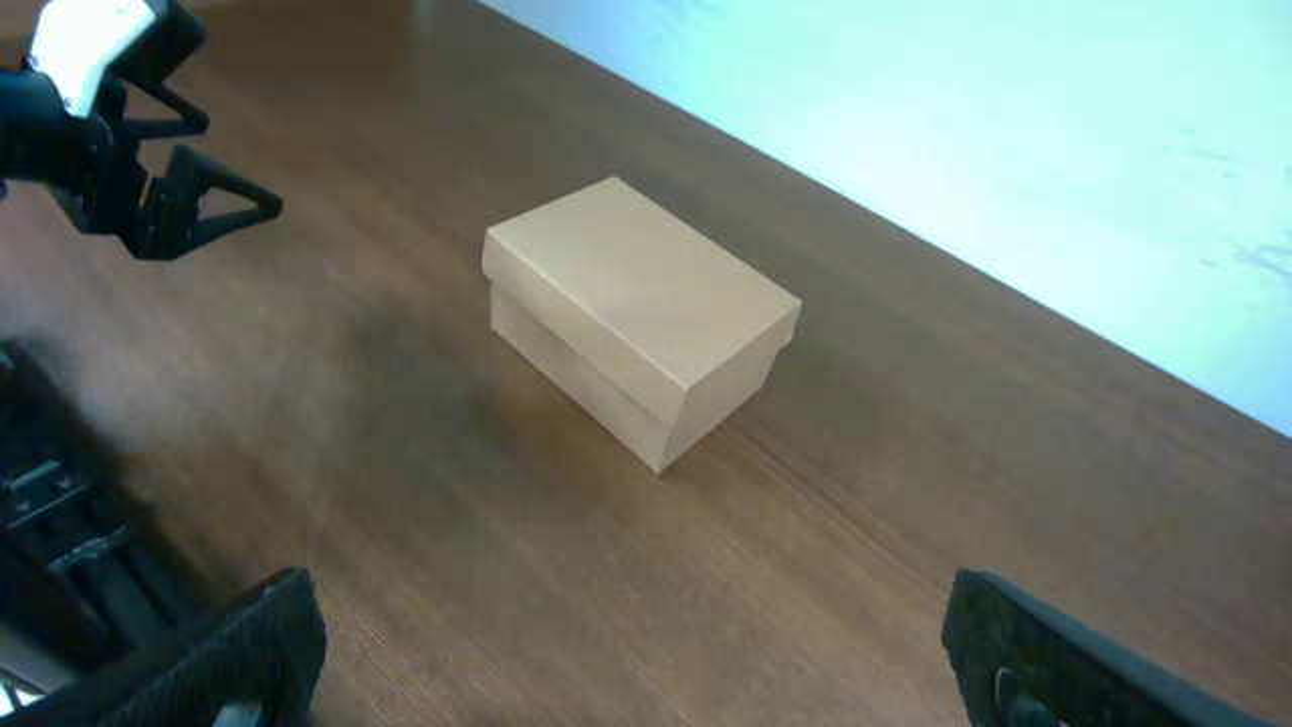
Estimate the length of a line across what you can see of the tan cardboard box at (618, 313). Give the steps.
Actual size ≈ 15.9 cm
Edges: (557, 385), (691, 231)
Apparent size = √((691 − 557)² + (385 − 231)²) = 204 px
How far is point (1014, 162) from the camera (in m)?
0.664
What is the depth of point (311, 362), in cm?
50.1
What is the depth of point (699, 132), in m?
0.850
